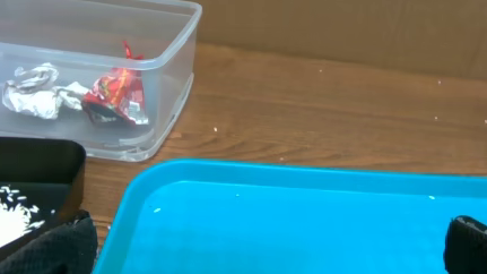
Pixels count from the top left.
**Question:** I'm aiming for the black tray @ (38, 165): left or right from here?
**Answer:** For the black tray @ (38, 165), it's left.

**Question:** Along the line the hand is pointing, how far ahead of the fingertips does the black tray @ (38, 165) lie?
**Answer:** 17.5 centimeters or so.

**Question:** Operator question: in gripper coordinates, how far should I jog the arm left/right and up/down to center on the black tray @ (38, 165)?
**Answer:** The gripper should go 19.2 centimeters left and 10.8 centimeters down.

